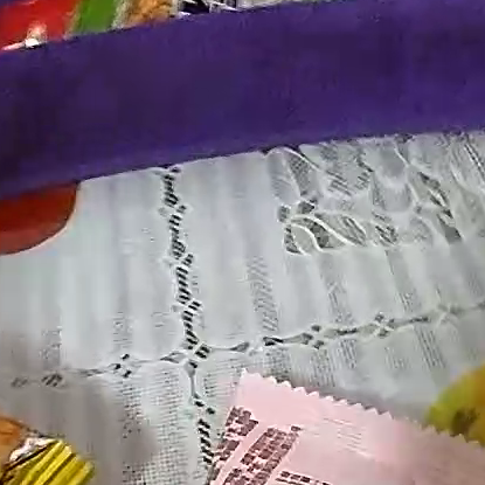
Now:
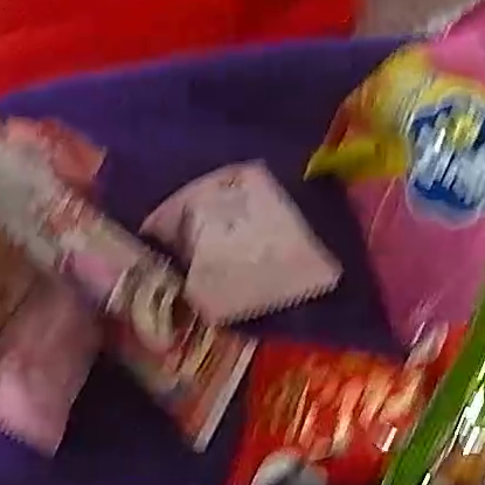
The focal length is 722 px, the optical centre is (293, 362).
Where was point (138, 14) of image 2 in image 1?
out of view
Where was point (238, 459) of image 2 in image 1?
out of view
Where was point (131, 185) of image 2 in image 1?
out of view
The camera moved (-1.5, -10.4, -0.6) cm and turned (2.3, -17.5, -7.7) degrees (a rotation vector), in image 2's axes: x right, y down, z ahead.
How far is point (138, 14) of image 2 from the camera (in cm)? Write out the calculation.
Same point in image 1: out of view, so can't triangulate
Depth by eye: about 31.4 cm
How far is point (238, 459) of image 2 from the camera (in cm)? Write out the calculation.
Same point in image 1: out of view, so can't triangulate
Depth by eye: about 21.1 cm
